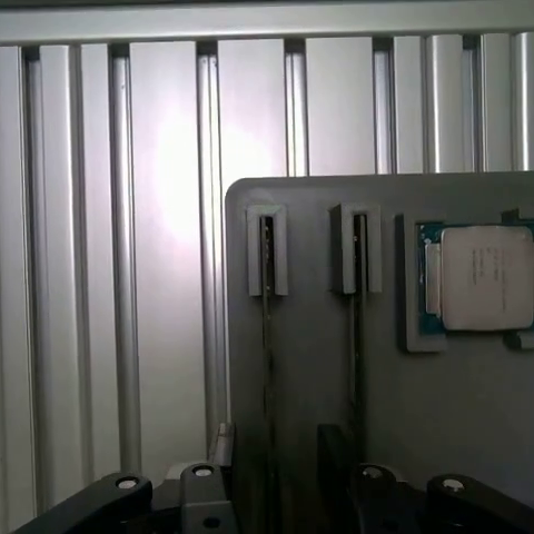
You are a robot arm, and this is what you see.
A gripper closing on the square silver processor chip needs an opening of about 3.8 centimeters.
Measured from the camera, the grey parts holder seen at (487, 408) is 18.9 centimeters away.
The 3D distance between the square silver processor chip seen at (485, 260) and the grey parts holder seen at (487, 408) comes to 6.6 centimeters.
